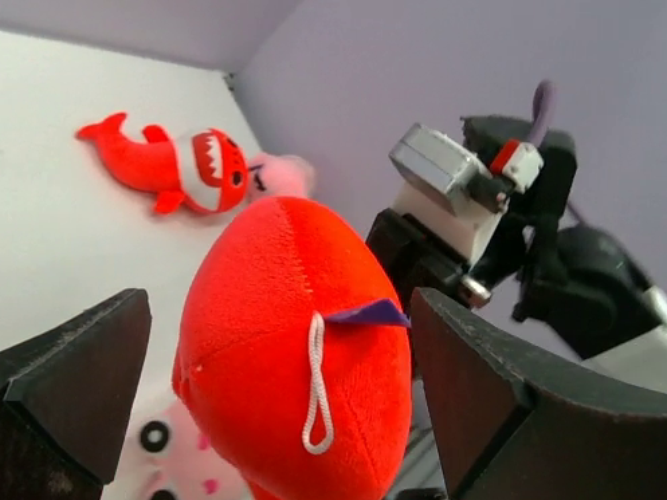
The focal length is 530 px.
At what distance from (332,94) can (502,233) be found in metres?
0.62

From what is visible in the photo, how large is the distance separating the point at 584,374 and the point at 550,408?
1.8 centimetres

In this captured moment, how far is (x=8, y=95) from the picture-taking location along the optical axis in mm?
602

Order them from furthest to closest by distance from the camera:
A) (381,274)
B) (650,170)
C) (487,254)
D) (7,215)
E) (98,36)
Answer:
(98,36)
(650,170)
(7,215)
(487,254)
(381,274)

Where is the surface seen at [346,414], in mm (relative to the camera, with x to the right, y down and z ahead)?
(4, 55, 178)

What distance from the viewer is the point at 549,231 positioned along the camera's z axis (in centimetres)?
33.7

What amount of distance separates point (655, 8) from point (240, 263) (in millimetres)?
673

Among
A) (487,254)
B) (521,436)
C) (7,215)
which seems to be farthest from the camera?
(7,215)

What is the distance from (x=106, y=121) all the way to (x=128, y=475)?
423 millimetres

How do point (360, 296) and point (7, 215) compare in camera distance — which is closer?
point (360, 296)

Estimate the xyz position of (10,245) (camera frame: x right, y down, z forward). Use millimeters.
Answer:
(-331, -4, 513)

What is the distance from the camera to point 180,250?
2.224 ft

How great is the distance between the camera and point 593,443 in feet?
0.21

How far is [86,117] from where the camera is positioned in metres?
0.68

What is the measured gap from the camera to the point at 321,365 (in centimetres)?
17.6

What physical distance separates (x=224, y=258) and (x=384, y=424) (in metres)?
0.08

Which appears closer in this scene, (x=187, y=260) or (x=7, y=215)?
(x=7, y=215)

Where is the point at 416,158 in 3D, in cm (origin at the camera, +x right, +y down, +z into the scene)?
(4.2, -4.6, 26.9)

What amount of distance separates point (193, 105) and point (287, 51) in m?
0.21

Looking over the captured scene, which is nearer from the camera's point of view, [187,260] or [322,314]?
[322,314]

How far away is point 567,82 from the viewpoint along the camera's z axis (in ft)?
2.30

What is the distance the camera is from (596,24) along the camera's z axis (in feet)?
2.21

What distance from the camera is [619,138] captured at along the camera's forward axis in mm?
677
